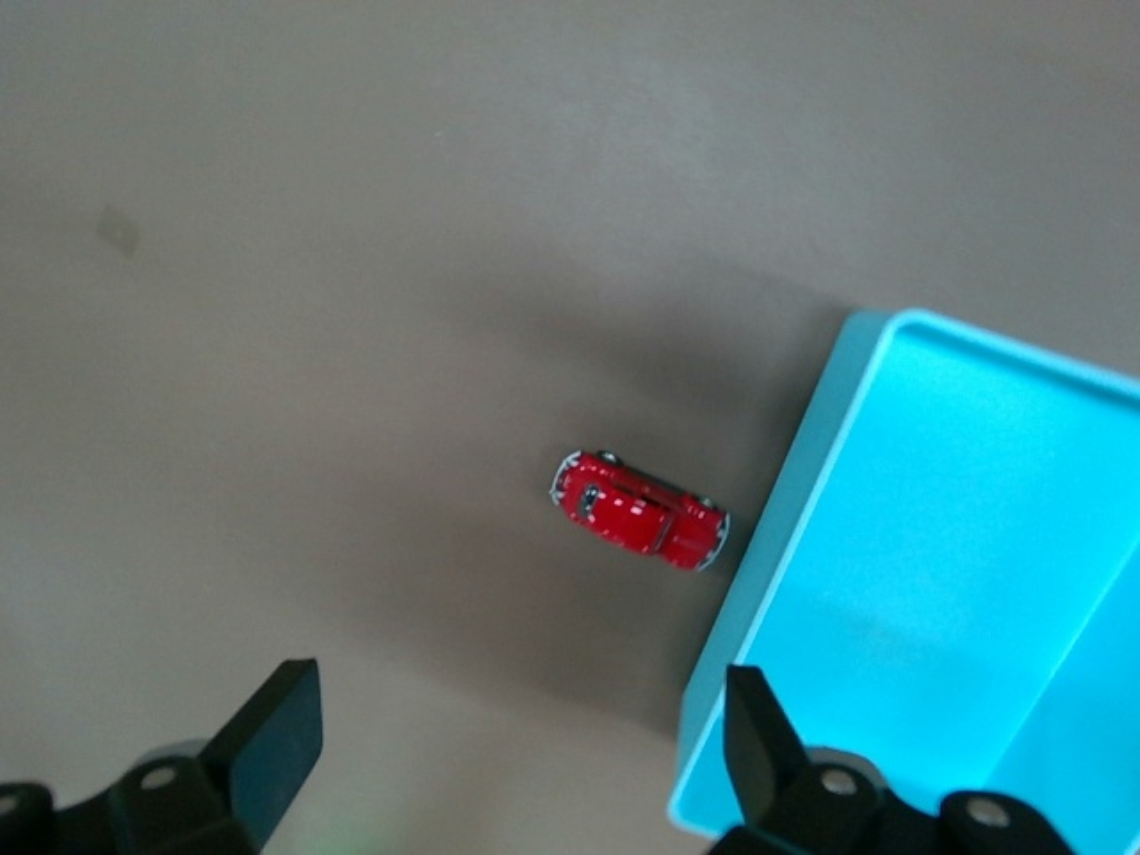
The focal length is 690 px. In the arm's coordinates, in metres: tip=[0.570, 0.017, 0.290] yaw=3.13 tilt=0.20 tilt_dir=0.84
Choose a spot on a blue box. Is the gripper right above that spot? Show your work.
Blue box: at (932, 601)
Where the gripper would land: (612, 405)
Error right in the image ≈ 0.211 m
Error up in the image ≈ -0.128 m
Image right, in the arm's axes = (cos(yaw), sin(yaw)) = (cos(3.13), sin(3.13)) = (-1.000, 0.012)
Image up, in the arm's axes = (-sin(yaw), cos(yaw)) = (-0.012, -1.000)
Move = error right × image right + error up × image up = 0.211 × (-1.000, 0.012) + (-0.128) × (-0.012, -1.000) = (-0.209, 0.131) m
New position = tip + move = (0.570, 0.017) + (-0.209, 0.131) = (0.361, 0.148) m
Distance to move = √((-0.209)² + 0.131²) = 0.247 m
Lined up (within 0.02 m)? 0.247 ≥ 0.02, so no
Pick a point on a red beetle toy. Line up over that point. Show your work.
Red beetle toy: at (631, 508)
Where the gripper would land: (612, 405)
Error right in the image ≈ 0.014 m
Error up in the image ≈ -0.056 m
Image right, in the arm's axes = (cos(yaw), sin(yaw)) = (cos(3.13), sin(3.13)) = (-1.000, 0.012)
Image up, in the arm's axes = (-sin(yaw), cos(yaw)) = (-0.012, -1.000)
Move = error right × image right + error up × image up = 0.014 × (-1.000, 0.012) + (-0.056) × (-0.012, -1.000) = (-0.013, 0.056) m
New position = tip + move = (0.570, 0.017) + (-0.013, 0.056) = (0.557, 0.073) m
Distance to move = √((-0.013)² + 0.056²) = 0.057 m
Lined up to begin with (within 0.02 m)? 0.057 ≥ 0.02, so no
